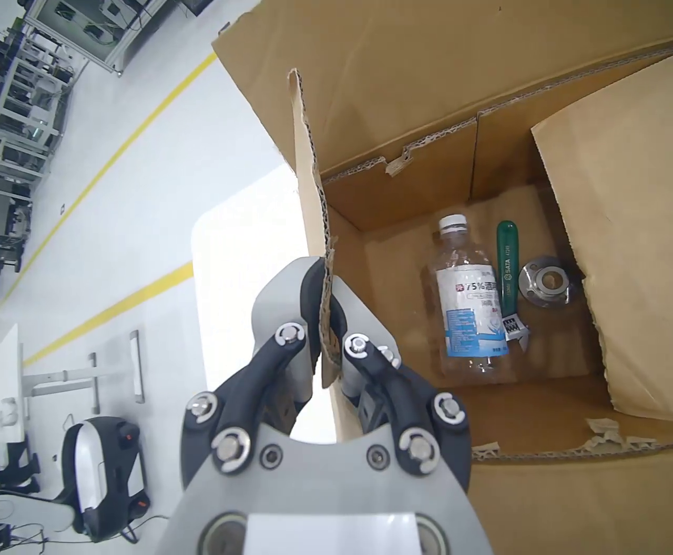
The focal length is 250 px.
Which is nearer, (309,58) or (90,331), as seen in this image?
(309,58)

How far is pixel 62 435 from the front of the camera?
206.7cm

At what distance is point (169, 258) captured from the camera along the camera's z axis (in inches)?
62.69

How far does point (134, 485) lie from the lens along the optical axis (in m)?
1.41

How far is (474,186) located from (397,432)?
0.30 meters

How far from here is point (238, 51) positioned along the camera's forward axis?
0.516ft

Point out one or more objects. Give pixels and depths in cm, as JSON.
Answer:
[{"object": "bottle", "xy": [471, 300], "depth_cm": 25.4}, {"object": "wrench", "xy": [509, 279], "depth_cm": 28.2}, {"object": "flange", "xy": [551, 281], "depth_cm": 26.8}]

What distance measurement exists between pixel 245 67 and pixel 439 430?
0.23m

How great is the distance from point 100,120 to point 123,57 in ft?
2.30

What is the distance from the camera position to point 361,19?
141 mm

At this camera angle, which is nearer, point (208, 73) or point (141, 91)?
point (208, 73)

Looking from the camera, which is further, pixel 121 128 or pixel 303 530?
pixel 121 128

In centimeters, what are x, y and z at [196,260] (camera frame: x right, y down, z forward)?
(-29.2, -4.3, 55.2)

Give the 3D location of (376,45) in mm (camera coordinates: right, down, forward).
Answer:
(30, -148, 151)

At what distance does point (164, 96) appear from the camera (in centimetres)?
184.5

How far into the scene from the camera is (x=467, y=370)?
29.4cm

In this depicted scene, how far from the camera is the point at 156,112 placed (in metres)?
1.87

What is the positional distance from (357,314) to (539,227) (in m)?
0.30
